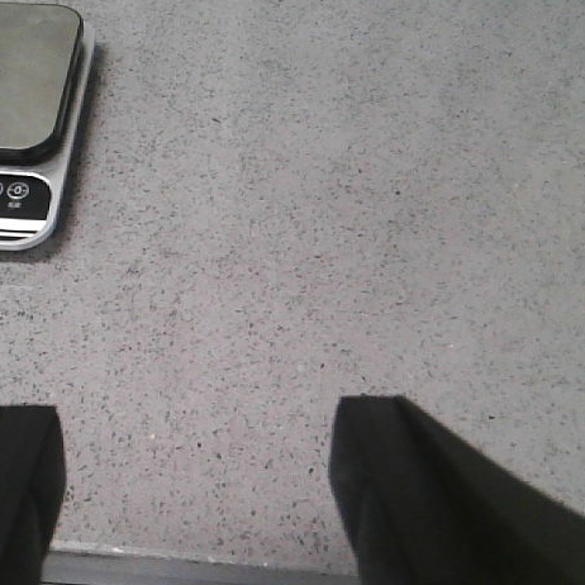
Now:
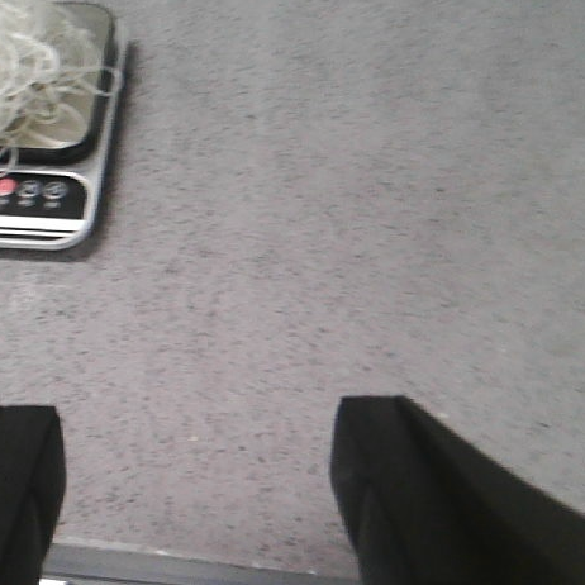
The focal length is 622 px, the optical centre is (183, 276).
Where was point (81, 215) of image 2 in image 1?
[44, 216]
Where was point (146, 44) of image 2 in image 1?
[114, 47]
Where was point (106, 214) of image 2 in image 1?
[70, 215]
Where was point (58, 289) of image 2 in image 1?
[20, 289]
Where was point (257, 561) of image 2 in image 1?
[212, 555]
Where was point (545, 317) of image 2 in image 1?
[496, 316]
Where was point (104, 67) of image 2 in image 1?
[70, 69]
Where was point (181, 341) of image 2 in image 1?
[142, 340]
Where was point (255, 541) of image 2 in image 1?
[210, 535]
